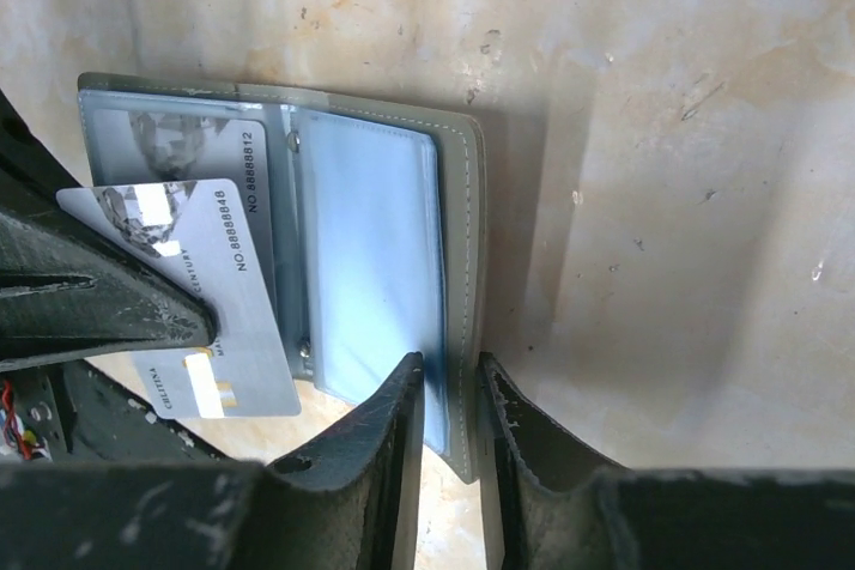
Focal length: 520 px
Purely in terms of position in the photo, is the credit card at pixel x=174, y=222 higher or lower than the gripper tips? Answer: Higher
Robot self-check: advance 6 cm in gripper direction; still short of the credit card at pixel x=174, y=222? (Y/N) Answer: N
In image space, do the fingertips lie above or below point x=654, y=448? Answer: Above
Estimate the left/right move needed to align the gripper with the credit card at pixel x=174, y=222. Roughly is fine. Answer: Left: 8 cm
